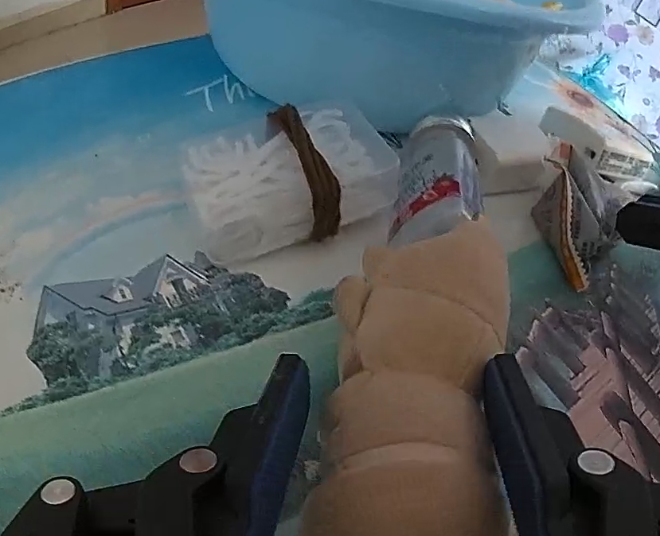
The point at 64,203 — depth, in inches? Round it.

About 7 inches.

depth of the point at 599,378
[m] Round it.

About 0.17 meters.

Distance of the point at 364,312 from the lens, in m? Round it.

About 0.13 meters.

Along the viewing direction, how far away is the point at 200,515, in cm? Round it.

About 7 centimeters.

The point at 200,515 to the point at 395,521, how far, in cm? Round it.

About 4 centimeters.

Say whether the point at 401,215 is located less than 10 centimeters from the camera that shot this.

Nope.

